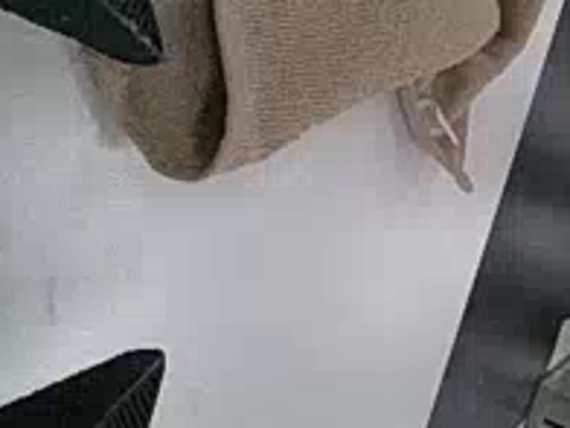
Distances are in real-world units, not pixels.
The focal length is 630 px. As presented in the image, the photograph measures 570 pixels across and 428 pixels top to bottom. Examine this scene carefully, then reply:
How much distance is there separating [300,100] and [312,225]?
0.270 ft

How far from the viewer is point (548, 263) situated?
4681 mm

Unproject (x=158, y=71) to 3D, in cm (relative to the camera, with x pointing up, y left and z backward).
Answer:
(4.4, 3.8, -20.5)

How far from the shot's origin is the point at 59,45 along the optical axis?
183 millimetres

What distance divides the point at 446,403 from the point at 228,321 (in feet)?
11.77

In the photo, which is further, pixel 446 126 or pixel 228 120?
pixel 446 126

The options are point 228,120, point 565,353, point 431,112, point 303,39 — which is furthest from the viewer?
point 565,353

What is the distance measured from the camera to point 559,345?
6.25m

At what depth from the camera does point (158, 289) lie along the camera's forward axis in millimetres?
243

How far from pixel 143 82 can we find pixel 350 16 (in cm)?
9.2

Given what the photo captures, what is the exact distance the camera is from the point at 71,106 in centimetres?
19.3

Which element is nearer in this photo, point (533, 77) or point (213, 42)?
point (213, 42)

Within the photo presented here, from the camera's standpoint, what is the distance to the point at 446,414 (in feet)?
12.01

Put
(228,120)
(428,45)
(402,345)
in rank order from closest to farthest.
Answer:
(228,120) → (428,45) → (402,345)

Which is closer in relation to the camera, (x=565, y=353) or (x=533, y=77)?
(x=533, y=77)

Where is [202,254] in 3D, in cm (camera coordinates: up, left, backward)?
(-1.6, 3.1, -25.5)

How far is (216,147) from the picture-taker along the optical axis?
0.22 meters

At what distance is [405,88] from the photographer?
1.052ft

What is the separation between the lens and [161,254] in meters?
0.24

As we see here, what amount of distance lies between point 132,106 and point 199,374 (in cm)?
12.6

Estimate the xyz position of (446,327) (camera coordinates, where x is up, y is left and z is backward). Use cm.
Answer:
(-9.5, -13.5, -51.5)

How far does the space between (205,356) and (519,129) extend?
341mm

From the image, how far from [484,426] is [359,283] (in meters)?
4.72
